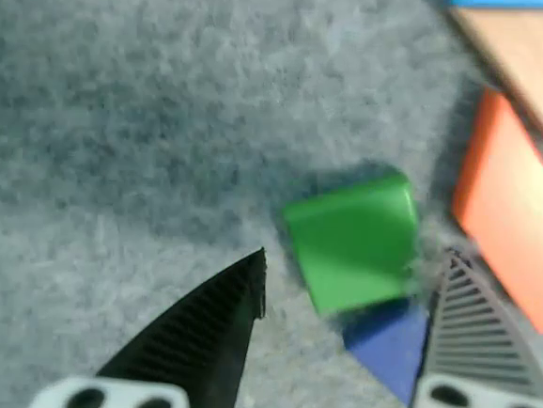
Checking: how far is the green square at column 353, row 243 from my camera right now? In centimeters, please.
=> 11.5 cm
I want to know how far the point at column 483, row 334 is from the camera. In centimeters, please.
=> 8.7 cm
Range to the point at column 392, row 161? In centimeters, please.
=> 11.6 cm
I'd like the distance from the camera to the point at column 12, row 345. In centimeters, please.
=> 15.7 cm
How much distance separates the camera from the point at column 163, row 381? In centimeters, please.
=> 8.3 cm
Which one is deeper in the image, the point at column 496, row 389 or the point at column 21, row 323?
=> the point at column 21, row 323
How far is the point at column 147, row 276 from where the picture was taken? In centimeters, please.
=> 13.9 cm
From the point at column 392, row 161, how far is the green square at column 353, row 243? In centimeters, please.
=> 2.5 cm
